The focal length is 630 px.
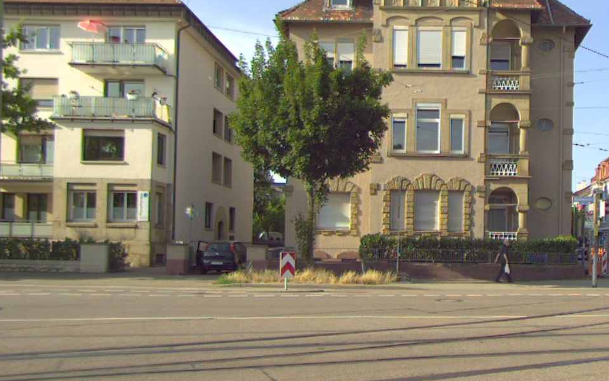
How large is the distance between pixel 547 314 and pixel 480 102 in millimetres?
19550

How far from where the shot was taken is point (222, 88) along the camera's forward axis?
43.6 meters

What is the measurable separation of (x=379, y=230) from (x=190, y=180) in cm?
1448

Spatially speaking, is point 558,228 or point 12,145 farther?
point 12,145

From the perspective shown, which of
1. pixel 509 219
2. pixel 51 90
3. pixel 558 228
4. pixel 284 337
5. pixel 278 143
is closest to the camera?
pixel 284 337

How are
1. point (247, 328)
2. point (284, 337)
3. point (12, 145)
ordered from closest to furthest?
1. point (284, 337)
2. point (247, 328)
3. point (12, 145)

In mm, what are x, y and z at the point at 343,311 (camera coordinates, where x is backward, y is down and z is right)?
(-12042, 2231, 770)

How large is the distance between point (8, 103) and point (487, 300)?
2248 cm

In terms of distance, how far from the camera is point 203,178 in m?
39.8

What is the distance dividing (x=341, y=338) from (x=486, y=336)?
217cm

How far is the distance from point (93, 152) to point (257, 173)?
2639cm

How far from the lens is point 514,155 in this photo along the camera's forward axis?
1164 inches

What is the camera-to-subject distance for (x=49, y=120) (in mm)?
33337

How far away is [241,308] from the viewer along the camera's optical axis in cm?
1265

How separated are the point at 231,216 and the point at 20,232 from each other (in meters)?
17.9

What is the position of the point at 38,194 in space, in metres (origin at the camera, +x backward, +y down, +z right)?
(-36.05, 0.28, -13.88)

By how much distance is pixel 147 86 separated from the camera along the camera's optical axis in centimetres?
3492

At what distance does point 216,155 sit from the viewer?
42.9 meters

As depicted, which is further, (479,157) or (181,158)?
(181,158)

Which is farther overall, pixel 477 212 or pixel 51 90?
pixel 51 90

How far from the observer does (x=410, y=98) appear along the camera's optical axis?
30435mm

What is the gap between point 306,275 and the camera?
2292 centimetres

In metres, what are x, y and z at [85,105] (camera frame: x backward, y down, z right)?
(-33.18, -3.91, -10.51)
